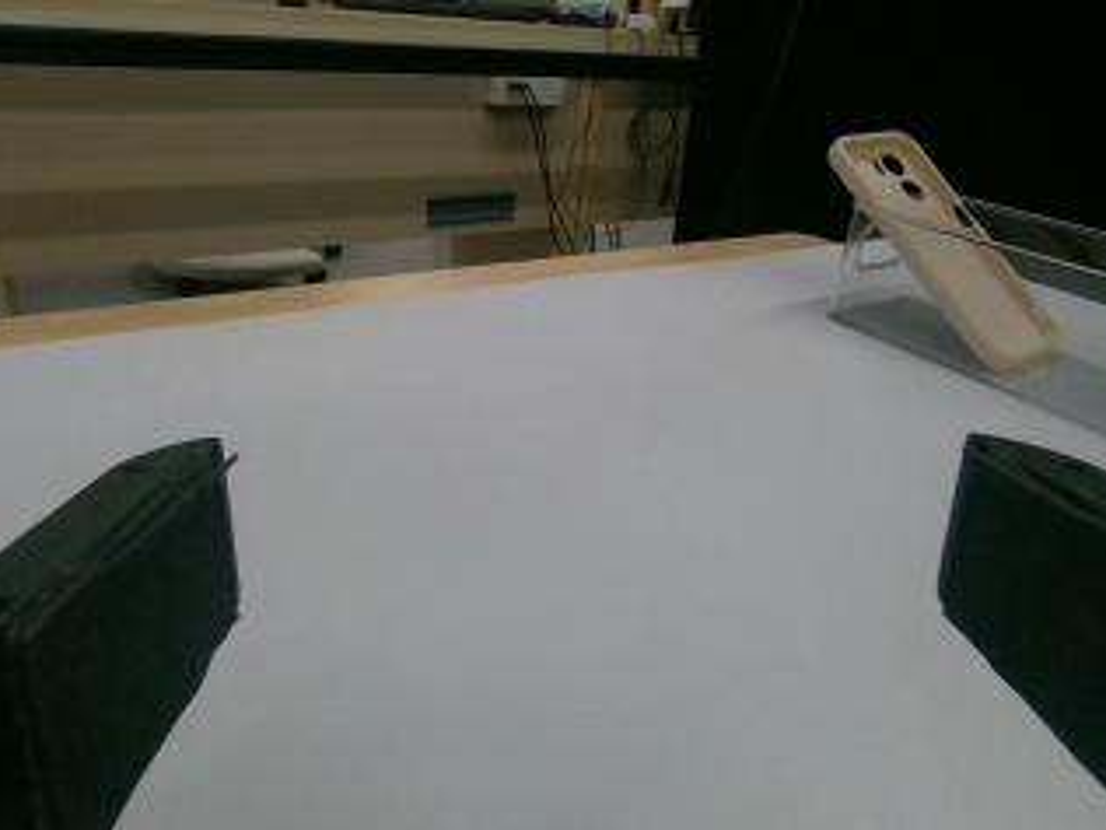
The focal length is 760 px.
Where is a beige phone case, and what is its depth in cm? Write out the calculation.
Pixel: (995, 313)
Endpoints: (858, 134), (1033, 362)
Span in pixels = √((1033 − 858)² + (362 − 134)²) = 287 px
Real span ≈ 17.4 cm
Depth = focal length × real span / span in pixels = 760 × 17.4 / 287 = 46.1 cm
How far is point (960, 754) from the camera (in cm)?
19.6
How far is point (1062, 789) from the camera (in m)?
0.189
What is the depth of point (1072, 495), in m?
0.078
